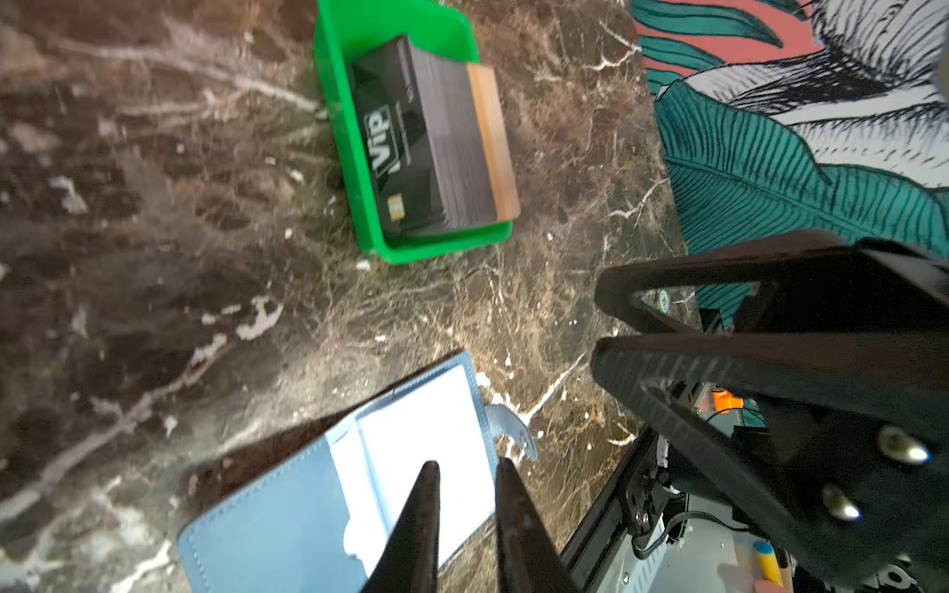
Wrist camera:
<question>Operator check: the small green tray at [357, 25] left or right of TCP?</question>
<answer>left</answer>
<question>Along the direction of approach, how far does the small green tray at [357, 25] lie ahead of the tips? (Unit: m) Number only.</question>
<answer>0.150</answer>
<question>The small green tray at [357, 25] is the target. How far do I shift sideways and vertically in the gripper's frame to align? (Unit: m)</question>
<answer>0.053 left, then 0.123 up</answer>
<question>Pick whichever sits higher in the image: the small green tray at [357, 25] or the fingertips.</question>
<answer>the small green tray at [357, 25]</answer>
